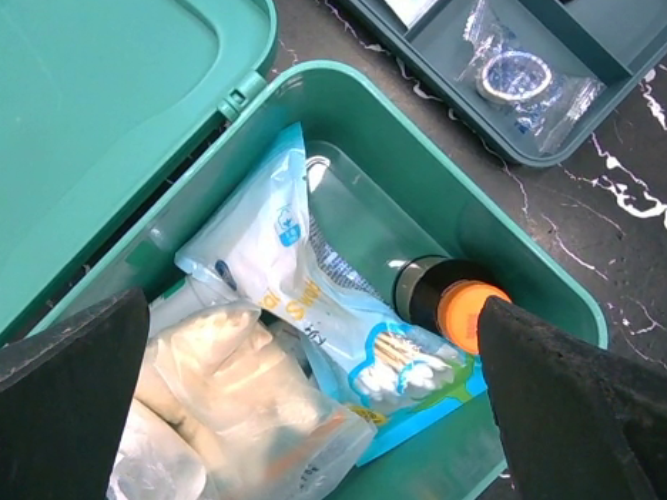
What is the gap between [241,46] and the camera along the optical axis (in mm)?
213

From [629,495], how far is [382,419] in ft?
0.658

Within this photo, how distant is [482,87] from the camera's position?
1.017 feet

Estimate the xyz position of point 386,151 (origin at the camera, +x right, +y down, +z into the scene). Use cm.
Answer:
(2.3, -4.3, 24.6)

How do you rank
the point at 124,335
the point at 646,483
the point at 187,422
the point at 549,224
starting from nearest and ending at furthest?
the point at 646,483, the point at 124,335, the point at 187,422, the point at 549,224

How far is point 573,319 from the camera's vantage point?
0.215 meters

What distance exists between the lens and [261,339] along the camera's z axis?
0.260 meters

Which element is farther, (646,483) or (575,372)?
(575,372)

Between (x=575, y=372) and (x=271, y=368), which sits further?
(x=271, y=368)

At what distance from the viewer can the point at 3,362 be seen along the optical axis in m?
0.094

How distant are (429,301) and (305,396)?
70mm

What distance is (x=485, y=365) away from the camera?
14.5cm

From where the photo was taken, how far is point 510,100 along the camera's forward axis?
30.9cm

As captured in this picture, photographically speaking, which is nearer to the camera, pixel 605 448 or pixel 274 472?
pixel 605 448

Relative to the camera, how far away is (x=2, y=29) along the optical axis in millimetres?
242

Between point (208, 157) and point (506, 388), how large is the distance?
0.407ft

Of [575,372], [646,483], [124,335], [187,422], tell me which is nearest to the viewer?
[646,483]

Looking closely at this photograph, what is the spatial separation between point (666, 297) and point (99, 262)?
30.9 centimetres

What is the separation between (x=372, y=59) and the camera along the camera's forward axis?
1.054ft

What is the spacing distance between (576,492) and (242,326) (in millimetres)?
175

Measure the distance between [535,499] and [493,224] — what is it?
11.5cm

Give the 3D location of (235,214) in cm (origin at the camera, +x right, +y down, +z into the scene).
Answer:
(-4.4, -1.6, 25.2)

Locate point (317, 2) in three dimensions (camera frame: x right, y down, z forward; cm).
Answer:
(-1.0, -14.4, 31.8)
